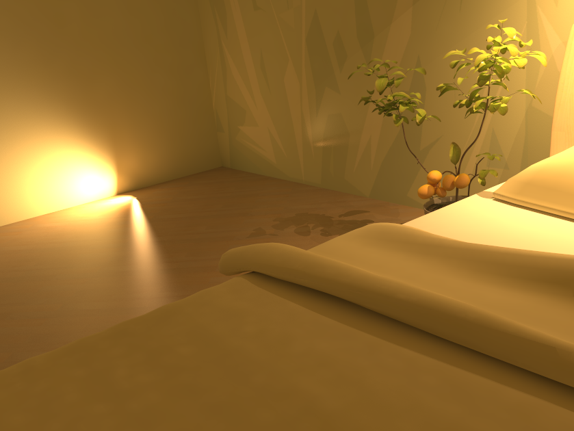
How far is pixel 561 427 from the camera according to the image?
890 mm

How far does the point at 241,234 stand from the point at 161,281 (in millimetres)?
601

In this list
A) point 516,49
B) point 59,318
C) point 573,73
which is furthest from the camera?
point 59,318

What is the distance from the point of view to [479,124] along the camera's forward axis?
2.79m

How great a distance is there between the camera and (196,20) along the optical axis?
14.4 feet

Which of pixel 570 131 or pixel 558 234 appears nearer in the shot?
pixel 558 234

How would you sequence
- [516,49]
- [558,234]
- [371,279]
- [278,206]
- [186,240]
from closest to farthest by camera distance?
[371,279], [558,234], [516,49], [186,240], [278,206]

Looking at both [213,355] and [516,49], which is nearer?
[213,355]

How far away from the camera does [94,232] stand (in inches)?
137

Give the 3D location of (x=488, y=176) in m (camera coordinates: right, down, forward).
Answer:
(0.93, -0.18, 2.83)

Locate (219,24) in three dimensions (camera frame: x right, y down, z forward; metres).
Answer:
(-0.47, -1.35, 4.24)

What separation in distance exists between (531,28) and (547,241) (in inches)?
47.6

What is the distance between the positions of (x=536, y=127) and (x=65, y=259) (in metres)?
2.33

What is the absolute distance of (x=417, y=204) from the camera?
10.6ft

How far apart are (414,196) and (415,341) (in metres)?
2.14

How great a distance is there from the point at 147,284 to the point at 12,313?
562mm

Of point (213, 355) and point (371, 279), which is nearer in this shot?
point (213, 355)

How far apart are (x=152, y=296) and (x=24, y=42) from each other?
2.14 m

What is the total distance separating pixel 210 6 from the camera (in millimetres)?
4270

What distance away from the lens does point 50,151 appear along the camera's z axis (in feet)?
12.9

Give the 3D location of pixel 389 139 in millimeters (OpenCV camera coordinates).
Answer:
(550, -410, 3259)

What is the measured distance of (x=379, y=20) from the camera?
3.08m

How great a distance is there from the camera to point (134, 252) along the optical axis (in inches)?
121
